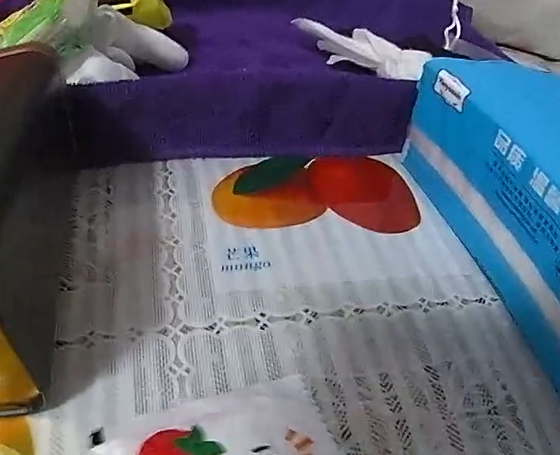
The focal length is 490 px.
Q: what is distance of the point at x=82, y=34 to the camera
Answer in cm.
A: The depth is 19.3 centimeters.
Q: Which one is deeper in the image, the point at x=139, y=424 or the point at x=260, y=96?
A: The farther one is the point at x=260, y=96.
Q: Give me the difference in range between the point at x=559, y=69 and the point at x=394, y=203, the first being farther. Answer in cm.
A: That's about 19.9 centimeters.
